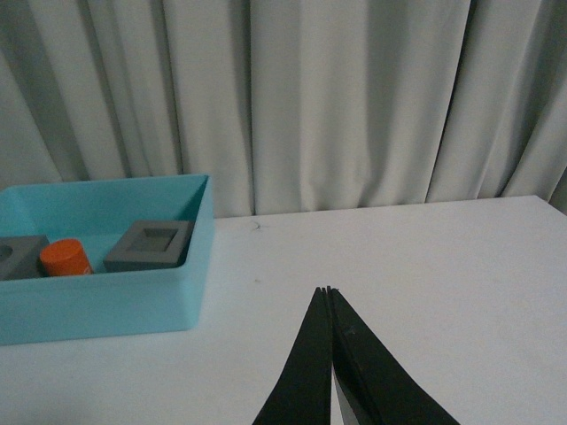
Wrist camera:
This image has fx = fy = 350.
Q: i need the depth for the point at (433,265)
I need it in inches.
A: Approximately 20.7 inches.
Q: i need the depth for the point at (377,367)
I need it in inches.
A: Approximately 2.7 inches.
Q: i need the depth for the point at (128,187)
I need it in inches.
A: Approximately 22.2 inches.
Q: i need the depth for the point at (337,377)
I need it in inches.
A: Approximately 3.4 inches.
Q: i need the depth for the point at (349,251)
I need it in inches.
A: Approximately 22.0 inches.
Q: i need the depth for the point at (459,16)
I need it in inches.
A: Approximately 18.7 inches.
